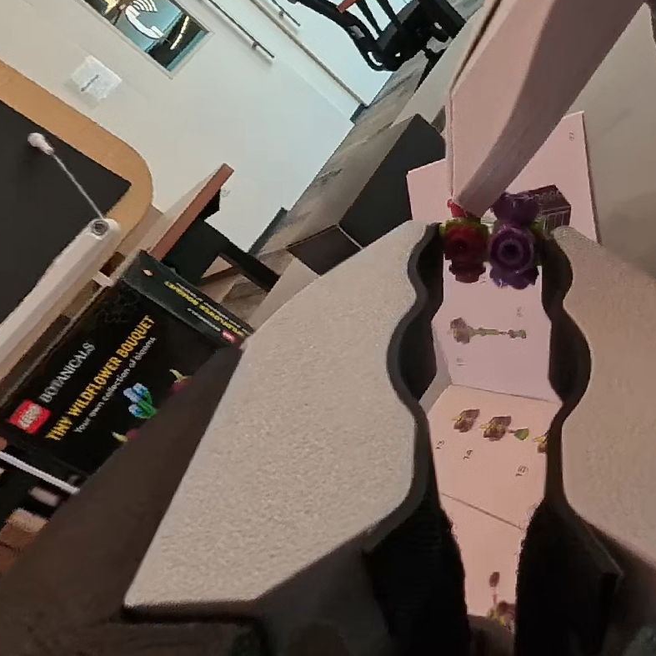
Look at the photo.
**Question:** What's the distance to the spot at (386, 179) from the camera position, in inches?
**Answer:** ~20.0in

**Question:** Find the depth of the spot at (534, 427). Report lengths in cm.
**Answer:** ~24.6cm

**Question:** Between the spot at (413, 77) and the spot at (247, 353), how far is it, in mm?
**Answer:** ~5051mm

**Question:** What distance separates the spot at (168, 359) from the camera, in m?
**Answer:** ~0.487m

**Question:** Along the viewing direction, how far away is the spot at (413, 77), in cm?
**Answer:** ~475.8cm

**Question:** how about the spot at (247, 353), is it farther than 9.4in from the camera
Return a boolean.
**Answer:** False

